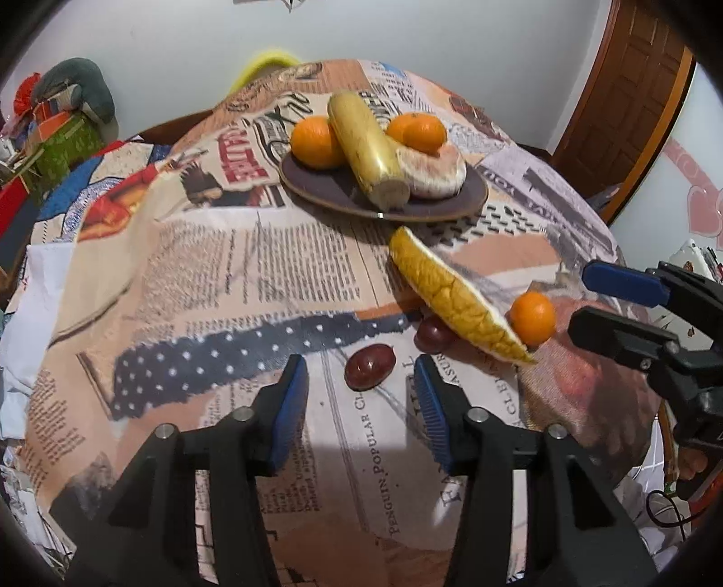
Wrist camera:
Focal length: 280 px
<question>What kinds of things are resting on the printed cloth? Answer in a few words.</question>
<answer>Plate, assorted fruit pieces</answer>
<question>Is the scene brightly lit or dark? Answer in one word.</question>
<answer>Bright</answer>
<question>Do you know how wide the yellow-skinned pomelo wedge at pixel [457, 298] is? No need to be exact. Use a full sentence.</question>
<answer>In reality, the yellow-skinned pomelo wedge at pixel [457, 298] is 23 millimeters wide.</answer>
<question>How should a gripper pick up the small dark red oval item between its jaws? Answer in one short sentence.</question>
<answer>Close the jaws gently on its sides so it doesn't roll away or get squashed.</answer>
